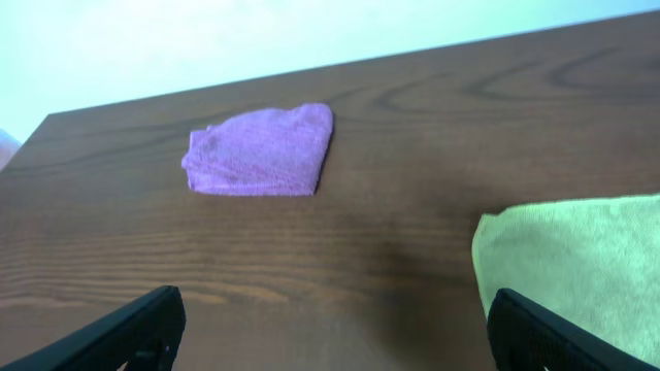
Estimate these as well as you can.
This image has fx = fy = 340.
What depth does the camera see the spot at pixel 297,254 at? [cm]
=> Depth: 32.3 cm.
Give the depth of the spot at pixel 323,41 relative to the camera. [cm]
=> It's 49.6 cm away.
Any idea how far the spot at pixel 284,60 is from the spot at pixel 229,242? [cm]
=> About 31.1 cm, straight-line.
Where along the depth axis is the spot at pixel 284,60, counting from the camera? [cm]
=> The spot at pixel 284,60 sits about 52.3 cm away.
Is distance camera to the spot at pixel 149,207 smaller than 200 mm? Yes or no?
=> No.
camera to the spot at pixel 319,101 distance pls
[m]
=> Approximately 0.457 m.
